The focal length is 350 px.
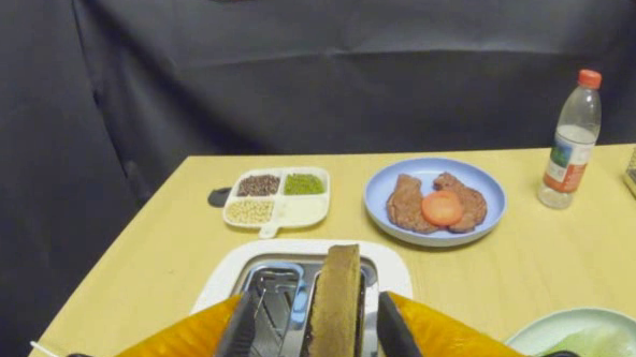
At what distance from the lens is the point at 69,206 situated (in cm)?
67.6

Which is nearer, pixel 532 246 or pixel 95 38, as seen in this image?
pixel 532 246

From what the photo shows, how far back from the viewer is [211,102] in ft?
2.41

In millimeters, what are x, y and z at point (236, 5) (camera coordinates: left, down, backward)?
(171, -408, -621)

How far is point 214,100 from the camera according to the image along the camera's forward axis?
2.403 ft

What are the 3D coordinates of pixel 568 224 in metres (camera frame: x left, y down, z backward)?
(-0.374, 0.090, -0.414)

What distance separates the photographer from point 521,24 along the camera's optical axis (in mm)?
578

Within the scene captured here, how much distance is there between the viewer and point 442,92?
690 millimetres

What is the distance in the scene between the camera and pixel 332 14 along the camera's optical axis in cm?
62.4

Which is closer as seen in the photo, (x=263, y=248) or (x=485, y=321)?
(x=263, y=248)

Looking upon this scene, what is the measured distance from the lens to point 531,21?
1.868 feet

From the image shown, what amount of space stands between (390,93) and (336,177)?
0.25 meters

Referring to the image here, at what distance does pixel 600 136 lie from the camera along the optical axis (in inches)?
27.12

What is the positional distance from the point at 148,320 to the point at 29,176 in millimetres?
517

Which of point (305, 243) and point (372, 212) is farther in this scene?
point (372, 212)

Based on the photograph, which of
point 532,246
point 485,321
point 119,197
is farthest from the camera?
point 119,197

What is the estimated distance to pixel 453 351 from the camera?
9.0 centimetres

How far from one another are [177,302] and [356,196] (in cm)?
33.0

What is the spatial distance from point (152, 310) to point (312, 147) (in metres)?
0.54

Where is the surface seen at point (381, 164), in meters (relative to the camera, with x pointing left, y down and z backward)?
(-0.119, -0.029, -0.640)

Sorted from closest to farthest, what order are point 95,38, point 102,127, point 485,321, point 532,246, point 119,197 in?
point 485,321 < point 532,246 < point 95,38 < point 102,127 < point 119,197

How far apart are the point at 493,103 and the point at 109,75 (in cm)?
89.9

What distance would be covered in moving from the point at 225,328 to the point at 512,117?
0.79 m
